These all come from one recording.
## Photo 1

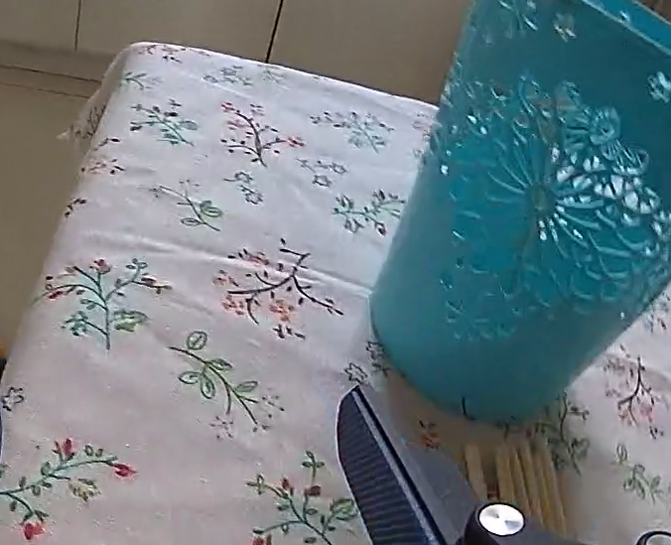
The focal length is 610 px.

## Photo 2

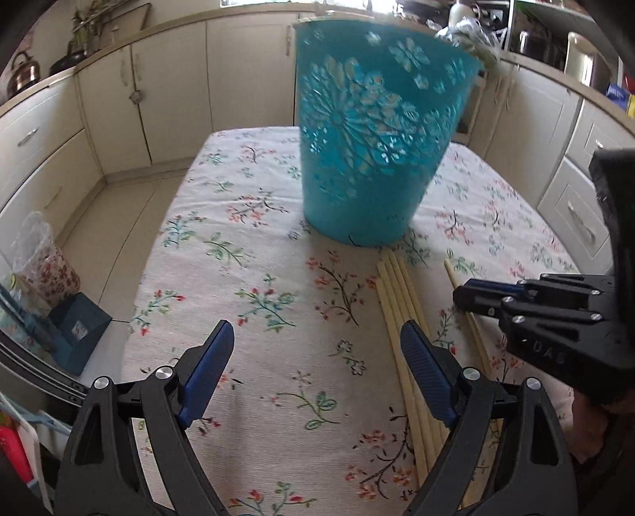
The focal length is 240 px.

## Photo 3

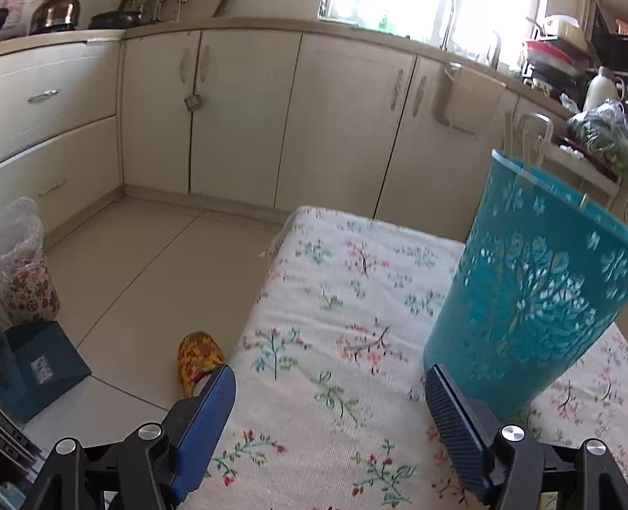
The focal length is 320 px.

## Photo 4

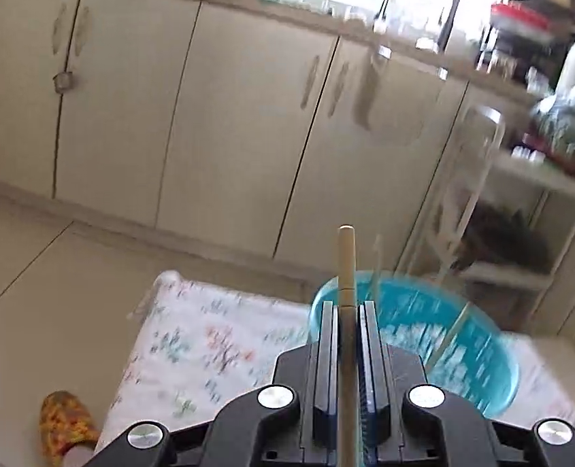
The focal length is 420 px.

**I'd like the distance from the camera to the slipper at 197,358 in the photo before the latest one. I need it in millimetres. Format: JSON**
{"value_mm": 616}

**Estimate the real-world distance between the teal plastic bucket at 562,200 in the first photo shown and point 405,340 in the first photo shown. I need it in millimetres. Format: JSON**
{"value_mm": 92}

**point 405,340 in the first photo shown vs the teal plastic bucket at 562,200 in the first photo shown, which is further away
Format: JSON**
{"value": "point 405,340 in the first photo shown"}

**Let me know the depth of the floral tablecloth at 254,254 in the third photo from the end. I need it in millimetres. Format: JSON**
{"value_mm": 179}

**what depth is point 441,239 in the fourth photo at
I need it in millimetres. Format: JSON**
{"value_mm": 1037}

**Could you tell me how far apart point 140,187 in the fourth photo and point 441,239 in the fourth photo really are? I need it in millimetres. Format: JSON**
{"value_mm": 857}

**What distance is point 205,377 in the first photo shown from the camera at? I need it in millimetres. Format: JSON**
{"value_mm": 210}

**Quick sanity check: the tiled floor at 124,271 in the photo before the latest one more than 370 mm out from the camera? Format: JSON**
{"value": true}

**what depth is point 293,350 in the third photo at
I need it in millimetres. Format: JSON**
{"value_mm": 210}

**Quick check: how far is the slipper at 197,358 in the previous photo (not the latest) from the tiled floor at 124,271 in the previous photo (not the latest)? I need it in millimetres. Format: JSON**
{"value_mm": 473}

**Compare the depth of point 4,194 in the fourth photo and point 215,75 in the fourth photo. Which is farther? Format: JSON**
{"value": "point 4,194 in the fourth photo"}

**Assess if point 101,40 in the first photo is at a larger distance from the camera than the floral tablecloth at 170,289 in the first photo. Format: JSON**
{"value": true}

